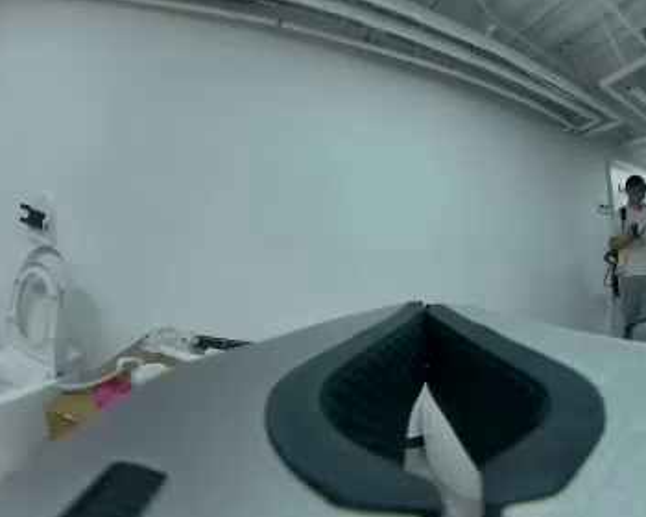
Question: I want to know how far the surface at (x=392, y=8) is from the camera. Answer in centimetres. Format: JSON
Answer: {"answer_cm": 109.0}

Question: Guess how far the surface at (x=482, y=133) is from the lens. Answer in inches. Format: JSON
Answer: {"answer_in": 66.8}

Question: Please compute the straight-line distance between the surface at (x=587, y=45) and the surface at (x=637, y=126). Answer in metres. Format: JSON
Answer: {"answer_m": 1.529}

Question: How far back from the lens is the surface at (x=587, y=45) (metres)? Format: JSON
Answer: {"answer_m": 1.068}

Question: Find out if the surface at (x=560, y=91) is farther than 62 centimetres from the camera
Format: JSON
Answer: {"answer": true}

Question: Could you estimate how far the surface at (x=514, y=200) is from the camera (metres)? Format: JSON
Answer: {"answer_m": 1.744}

